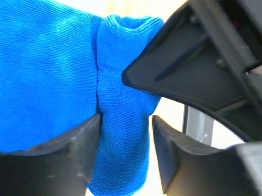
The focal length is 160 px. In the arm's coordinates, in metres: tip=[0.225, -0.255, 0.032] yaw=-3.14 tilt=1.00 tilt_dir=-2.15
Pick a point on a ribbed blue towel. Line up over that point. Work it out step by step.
Ribbed blue towel: at (49, 73)
Going straight down, the gripper lands at: (125, 117)
Gap right in the image ~ -0.059 m
Gap up in the image ~ 0.039 m
Image right, in the arm's axes = (cos(yaw), sin(yaw)) = (cos(-3.14), sin(-3.14)) = (-1.000, -0.002)
Image up, in the arm's axes = (-sin(yaw), cos(yaw)) = (0.002, -1.000)
Move = gap right * image right + gap up * image up = -0.059 * (-1.000, -0.002) + 0.039 * (0.002, -1.000) = (0.059, -0.039) m
New position = tip + move = (0.225, -0.255) + (0.059, -0.039) = (0.284, -0.294) m
Distance to move = sqrt(0.059**2 + (-0.039)**2) = 0.071 m
Lined up before moving (within 0.02 m)? 0.071 >= 0.02, so no
